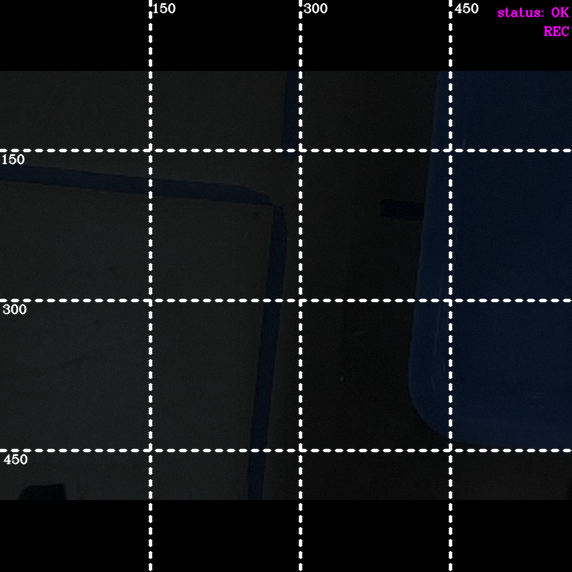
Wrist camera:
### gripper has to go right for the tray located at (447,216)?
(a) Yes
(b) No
a

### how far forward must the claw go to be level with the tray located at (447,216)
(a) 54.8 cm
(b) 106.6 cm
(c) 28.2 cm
c

